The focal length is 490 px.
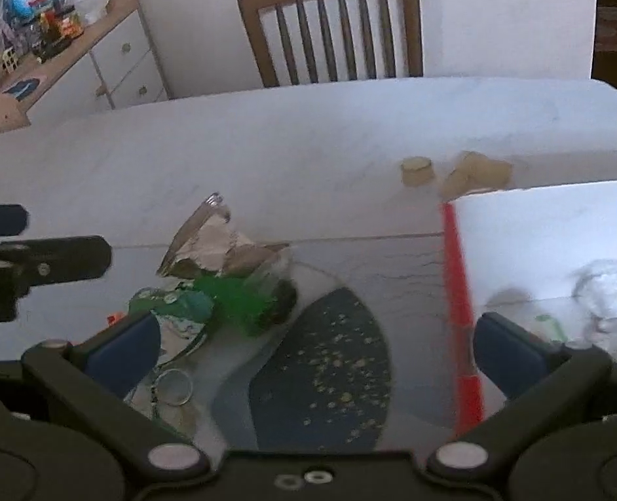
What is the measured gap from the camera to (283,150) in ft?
1.816

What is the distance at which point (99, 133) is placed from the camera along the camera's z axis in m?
0.688

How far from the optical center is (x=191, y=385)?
35.6 cm

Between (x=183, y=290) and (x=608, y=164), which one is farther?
(x=608, y=164)

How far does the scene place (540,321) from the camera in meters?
0.276

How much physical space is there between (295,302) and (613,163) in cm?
35.1

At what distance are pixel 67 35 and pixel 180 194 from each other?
82.8 centimetres

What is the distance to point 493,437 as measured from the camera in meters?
0.063

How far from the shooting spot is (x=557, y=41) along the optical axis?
1.155m

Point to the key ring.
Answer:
(173, 388)

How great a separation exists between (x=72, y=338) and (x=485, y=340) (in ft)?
1.312

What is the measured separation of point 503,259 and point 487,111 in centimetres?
28.6

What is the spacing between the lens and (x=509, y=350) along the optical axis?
10.5 cm

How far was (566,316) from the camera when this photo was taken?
0.325m

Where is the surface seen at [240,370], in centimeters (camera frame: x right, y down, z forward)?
(-5.1, 9.1, 36.0)

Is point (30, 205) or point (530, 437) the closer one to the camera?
point (530, 437)

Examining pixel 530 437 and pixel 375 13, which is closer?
pixel 530 437

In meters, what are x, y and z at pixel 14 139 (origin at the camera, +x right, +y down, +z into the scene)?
(-0.543, -0.192, 0.765)
